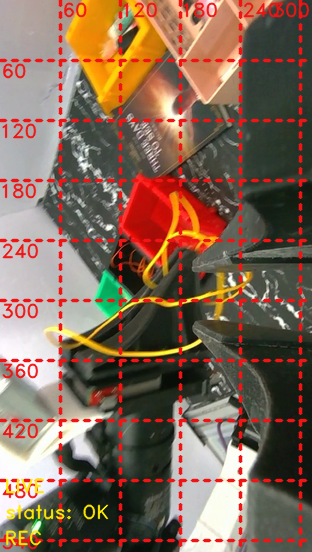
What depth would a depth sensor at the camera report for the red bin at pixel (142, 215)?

Approximately 23.8 inches.

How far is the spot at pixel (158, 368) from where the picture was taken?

8.0 inches, roughly.

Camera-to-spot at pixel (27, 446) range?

Close to 6.2 inches.

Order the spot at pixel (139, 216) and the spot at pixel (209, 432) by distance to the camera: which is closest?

the spot at pixel (139, 216)

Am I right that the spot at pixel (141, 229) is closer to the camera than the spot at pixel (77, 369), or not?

no

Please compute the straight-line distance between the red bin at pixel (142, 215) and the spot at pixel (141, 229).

Around 1.2 inches, point to point.

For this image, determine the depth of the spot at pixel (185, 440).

Roughly 31.0 inches from the viewpoint.

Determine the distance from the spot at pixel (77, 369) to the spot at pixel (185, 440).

roughly 27.9 inches

